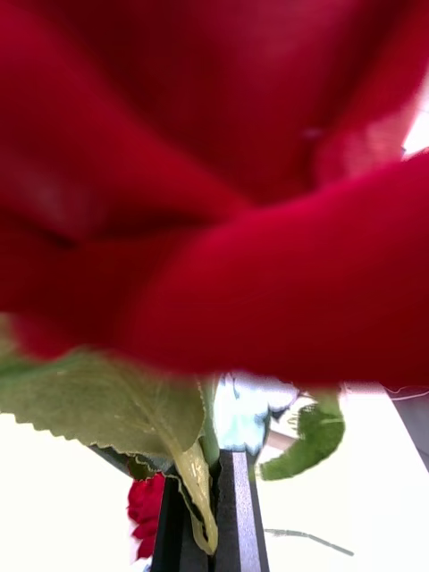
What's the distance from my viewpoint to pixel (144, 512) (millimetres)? 437 mm
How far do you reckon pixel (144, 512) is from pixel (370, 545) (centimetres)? 31.9 cm
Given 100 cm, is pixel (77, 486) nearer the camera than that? Yep
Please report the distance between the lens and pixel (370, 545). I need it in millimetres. 483 mm
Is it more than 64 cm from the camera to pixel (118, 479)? Nope
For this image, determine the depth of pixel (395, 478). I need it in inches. 24.6 in
